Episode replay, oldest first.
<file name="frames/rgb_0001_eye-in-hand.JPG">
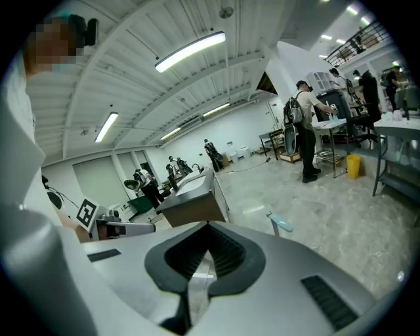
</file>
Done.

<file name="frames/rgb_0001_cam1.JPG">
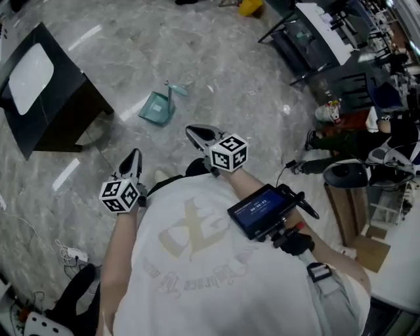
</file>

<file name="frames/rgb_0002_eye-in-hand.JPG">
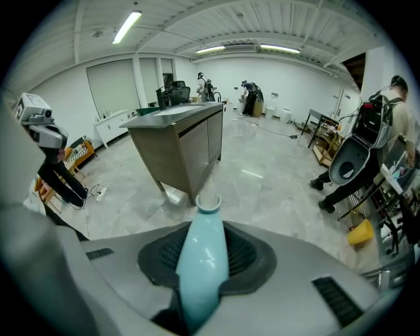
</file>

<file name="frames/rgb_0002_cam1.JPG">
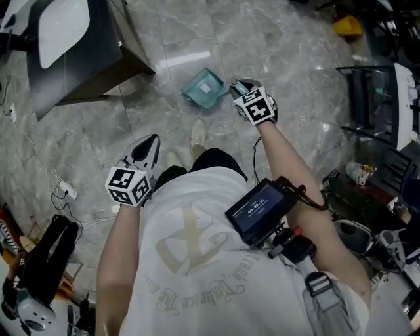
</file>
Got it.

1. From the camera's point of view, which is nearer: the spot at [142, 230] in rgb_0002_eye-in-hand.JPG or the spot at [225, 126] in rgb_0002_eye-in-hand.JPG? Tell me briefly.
The spot at [142, 230] in rgb_0002_eye-in-hand.JPG is the nearer one.
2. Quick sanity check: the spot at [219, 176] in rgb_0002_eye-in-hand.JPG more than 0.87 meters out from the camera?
yes
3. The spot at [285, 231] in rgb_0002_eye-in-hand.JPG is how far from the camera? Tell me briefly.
I'd estimate 0.67 meters.
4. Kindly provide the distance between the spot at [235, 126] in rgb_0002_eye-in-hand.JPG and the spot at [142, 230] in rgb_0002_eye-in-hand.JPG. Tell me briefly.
About 2.80 meters apart.
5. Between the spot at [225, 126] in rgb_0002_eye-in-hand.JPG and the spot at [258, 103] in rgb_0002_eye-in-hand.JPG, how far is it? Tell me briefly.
Somewhere around 2.12 meters.
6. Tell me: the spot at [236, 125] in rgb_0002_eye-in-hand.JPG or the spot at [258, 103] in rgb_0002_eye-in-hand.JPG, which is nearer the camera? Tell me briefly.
The spot at [236, 125] in rgb_0002_eye-in-hand.JPG, by the look of it.
